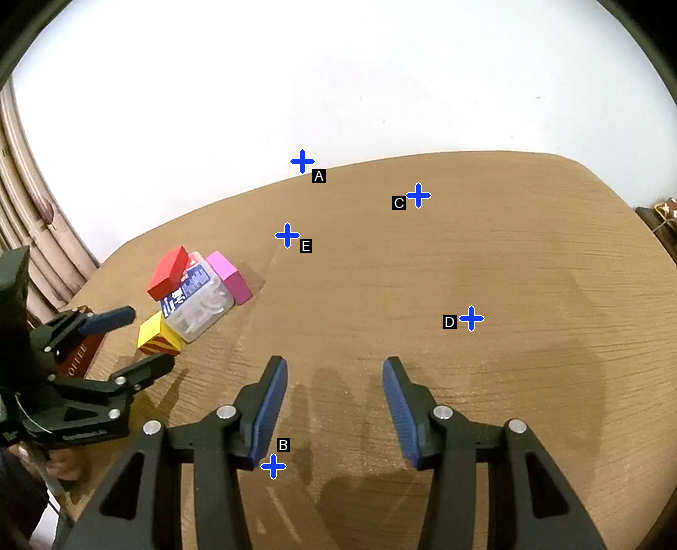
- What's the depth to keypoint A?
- approx. 436 mm
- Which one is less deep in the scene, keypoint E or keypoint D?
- keypoint D
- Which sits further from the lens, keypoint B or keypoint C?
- keypoint C
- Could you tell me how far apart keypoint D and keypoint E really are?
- approx. 212 mm
